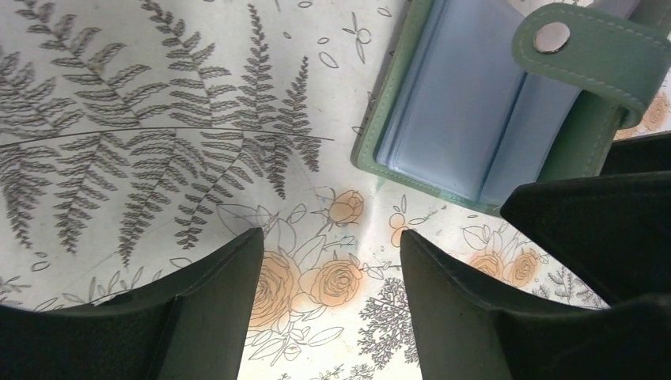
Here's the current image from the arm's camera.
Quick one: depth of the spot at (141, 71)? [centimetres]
Close to 12.0 centimetres.
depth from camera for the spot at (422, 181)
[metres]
Roughly 0.178 metres from the viewpoint.
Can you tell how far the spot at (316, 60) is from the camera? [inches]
The depth is 5.7 inches.
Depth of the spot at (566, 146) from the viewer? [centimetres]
I'd estimate 13.5 centimetres.
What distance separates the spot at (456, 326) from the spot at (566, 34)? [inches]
I'd say 3.8 inches.
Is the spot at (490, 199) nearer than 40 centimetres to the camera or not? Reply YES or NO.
YES
